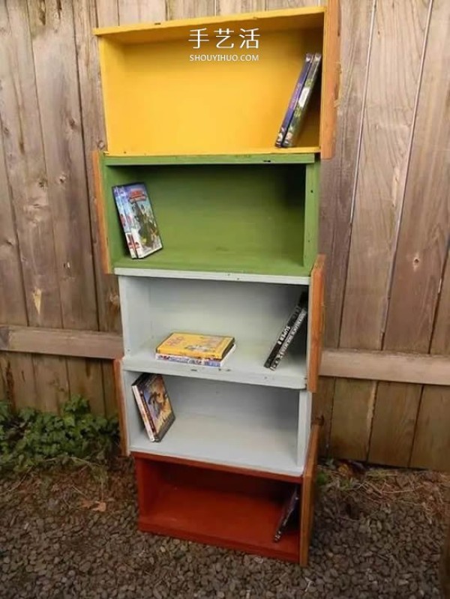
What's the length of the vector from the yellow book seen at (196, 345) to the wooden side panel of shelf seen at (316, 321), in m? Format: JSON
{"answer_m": 0.308}
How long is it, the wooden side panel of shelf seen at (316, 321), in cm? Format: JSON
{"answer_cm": 29.5}
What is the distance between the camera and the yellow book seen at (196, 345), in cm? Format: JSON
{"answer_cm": 150.1}
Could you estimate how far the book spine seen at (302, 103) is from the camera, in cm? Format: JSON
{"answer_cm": 129.1}
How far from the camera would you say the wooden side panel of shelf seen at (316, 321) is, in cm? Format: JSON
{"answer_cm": 135.2}
